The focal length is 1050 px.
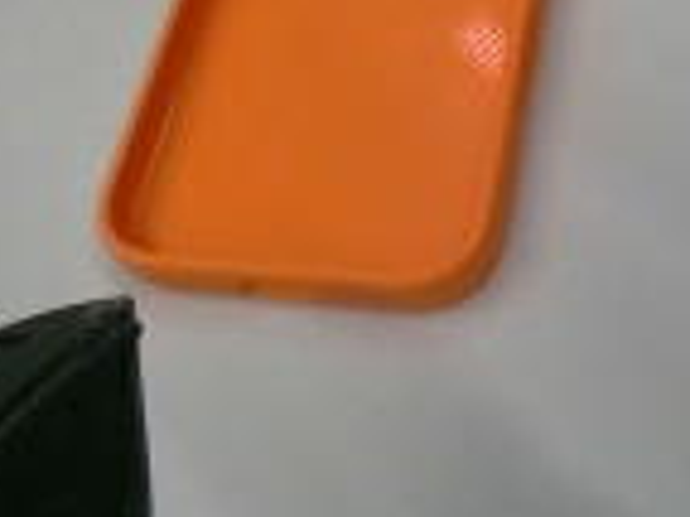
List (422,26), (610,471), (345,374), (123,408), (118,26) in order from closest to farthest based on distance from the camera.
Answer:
1. (123,408)
2. (610,471)
3. (345,374)
4. (422,26)
5. (118,26)

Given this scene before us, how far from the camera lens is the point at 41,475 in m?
0.076

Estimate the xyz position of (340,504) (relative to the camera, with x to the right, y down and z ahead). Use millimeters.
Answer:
(0, 40, 174)

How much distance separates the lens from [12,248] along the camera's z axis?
21.9 cm

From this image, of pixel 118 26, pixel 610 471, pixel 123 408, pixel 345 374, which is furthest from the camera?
pixel 118 26

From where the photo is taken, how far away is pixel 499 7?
21.4cm

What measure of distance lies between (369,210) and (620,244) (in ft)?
0.155

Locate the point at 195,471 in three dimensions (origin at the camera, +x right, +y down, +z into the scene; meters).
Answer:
(-0.024, 0.036, 0.184)

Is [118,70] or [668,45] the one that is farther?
[118,70]

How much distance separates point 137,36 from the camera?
9.38 inches

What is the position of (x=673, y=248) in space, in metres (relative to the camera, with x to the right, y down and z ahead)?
(0.058, -0.002, 0.179)

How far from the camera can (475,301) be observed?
18.5cm

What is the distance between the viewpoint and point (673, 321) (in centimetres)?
17.3

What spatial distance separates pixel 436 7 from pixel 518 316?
0.073 metres

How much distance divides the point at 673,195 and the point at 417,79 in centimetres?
5.7

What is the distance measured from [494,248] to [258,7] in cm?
8.2

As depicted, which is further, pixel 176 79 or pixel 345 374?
pixel 176 79

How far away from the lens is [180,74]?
0.227m

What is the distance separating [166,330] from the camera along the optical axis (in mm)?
200

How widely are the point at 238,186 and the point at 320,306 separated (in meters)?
0.032

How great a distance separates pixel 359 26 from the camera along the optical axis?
22.1cm

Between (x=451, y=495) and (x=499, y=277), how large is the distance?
0.040 meters

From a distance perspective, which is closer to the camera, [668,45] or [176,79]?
[668,45]
